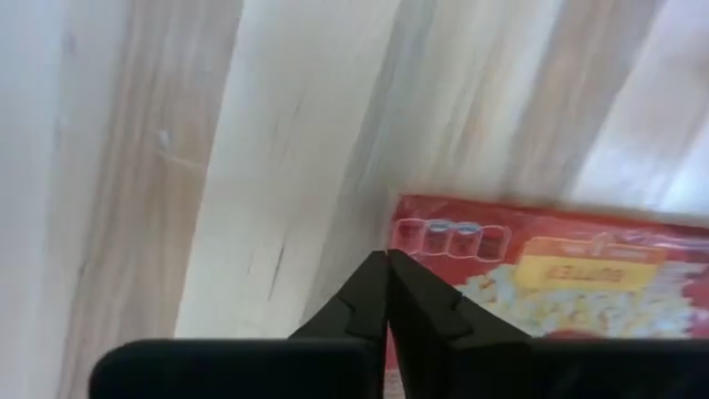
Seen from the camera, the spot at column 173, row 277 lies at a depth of 12.3 cm.
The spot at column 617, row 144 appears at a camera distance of 13.6 cm.
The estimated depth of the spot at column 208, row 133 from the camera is 11.0 cm.
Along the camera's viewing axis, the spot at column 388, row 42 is 11.0 cm out.
